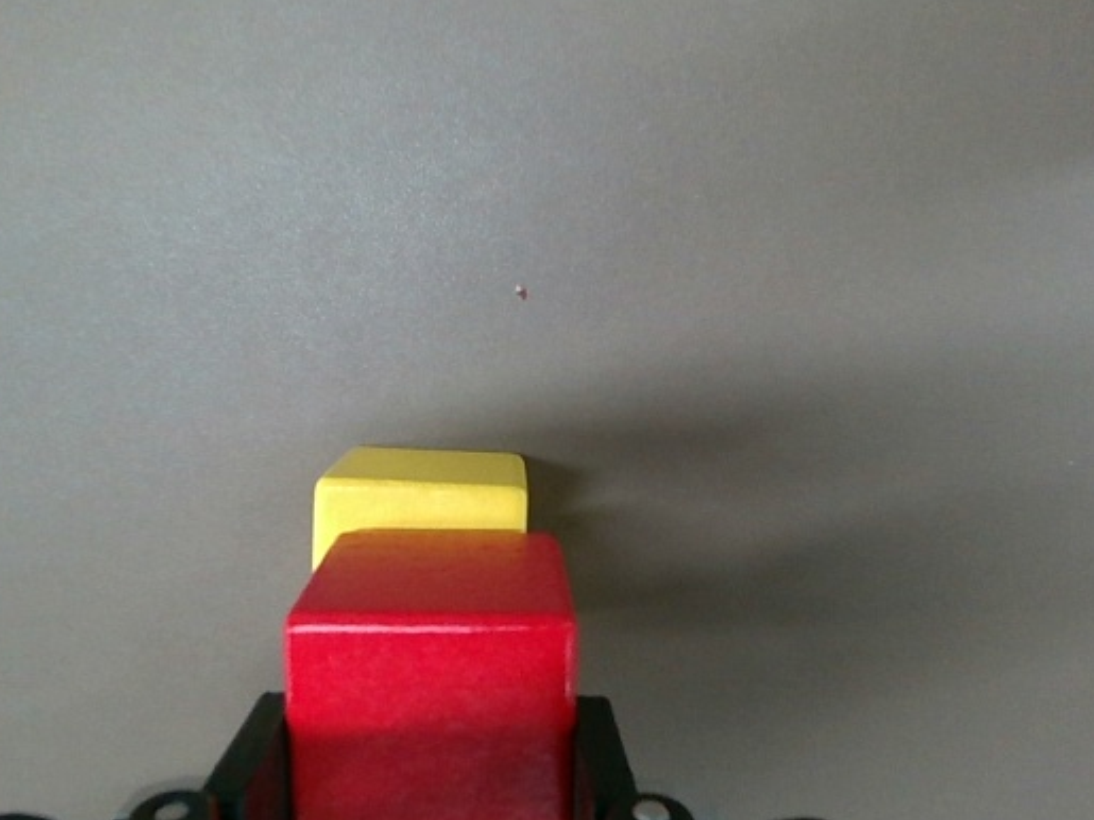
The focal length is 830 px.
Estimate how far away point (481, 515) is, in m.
0.19
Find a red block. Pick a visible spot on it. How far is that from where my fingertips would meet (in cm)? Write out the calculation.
Where the fingertips would meet: at (432, 739), depth: about 16.4 cm
Red block: at (428, 640), depth: about 14.2 cm
Ahead = object depth - fingertip depth = 14.2 - 16.4 = -2.2 cm
Right of the fingertips: about 0.1 cm
Down from the fingertips: about -2.5 cm
Total distance = sqrt(ahead^2 + right^2 + down^2) = sqrt((-2.2)^2 + 0.1^2 + (-2.5)^2) = 3.3 cm
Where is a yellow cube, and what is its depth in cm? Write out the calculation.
Location: (381, 487)
Edges: (316, 511), (525, 473)
Apparent size = sqrt((525 - 316)^2 + (511 - 473)^2) = 212 px
Actual size: about 5.2 cm
Distance from the camera = focal length * actual size / apparent size = 830 * 5.2 / 212 = 20.4 cm
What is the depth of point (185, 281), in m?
0.23
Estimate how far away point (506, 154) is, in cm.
22.5
